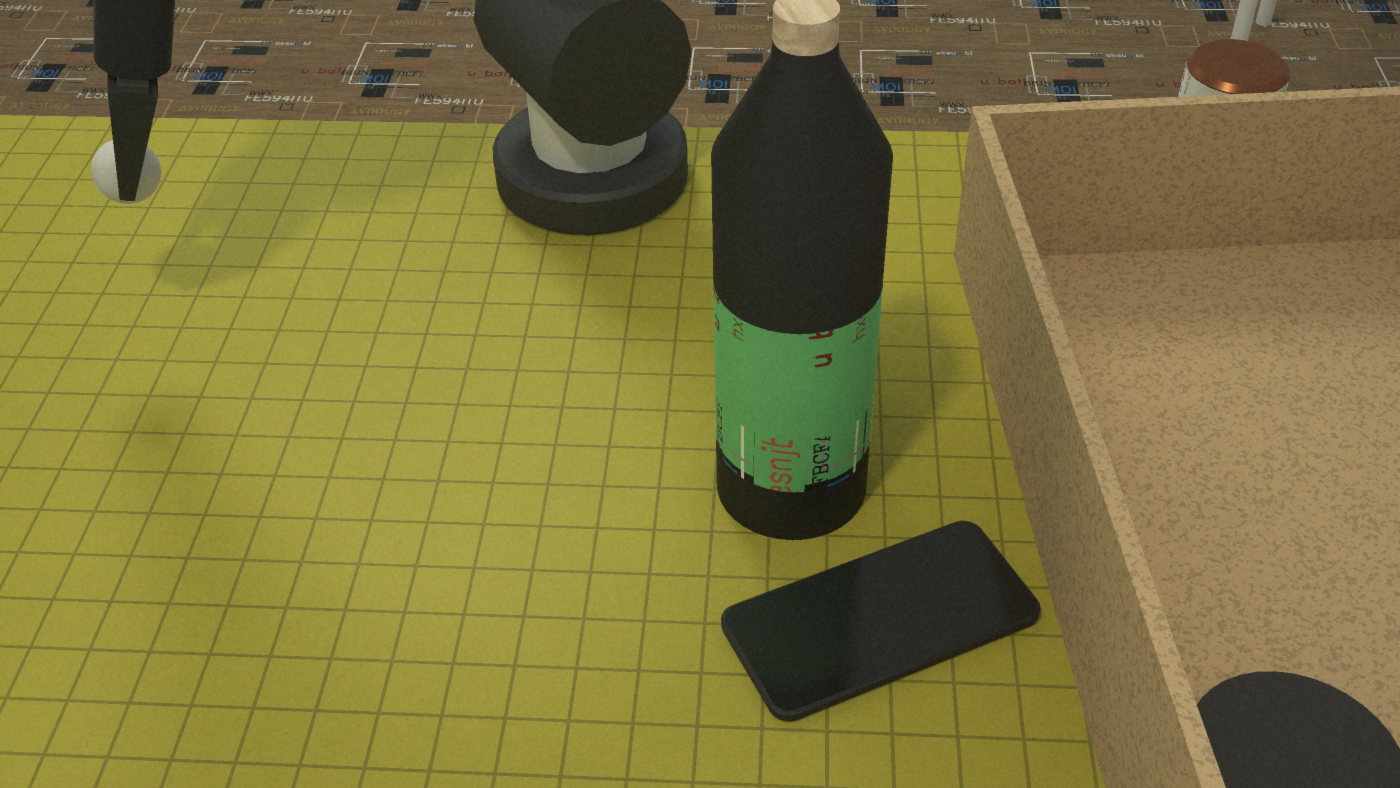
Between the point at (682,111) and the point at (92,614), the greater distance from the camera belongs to the point at (682,111).
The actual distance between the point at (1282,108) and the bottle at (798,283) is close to 42.1 cm.
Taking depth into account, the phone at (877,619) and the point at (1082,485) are 13.3 cm apart.
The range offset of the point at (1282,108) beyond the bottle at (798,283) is 23.5 cm.
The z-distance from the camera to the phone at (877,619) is 80.9 cm.
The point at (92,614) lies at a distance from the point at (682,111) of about 202.9 cm.
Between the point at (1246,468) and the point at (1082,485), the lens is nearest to the point at (1082,485).
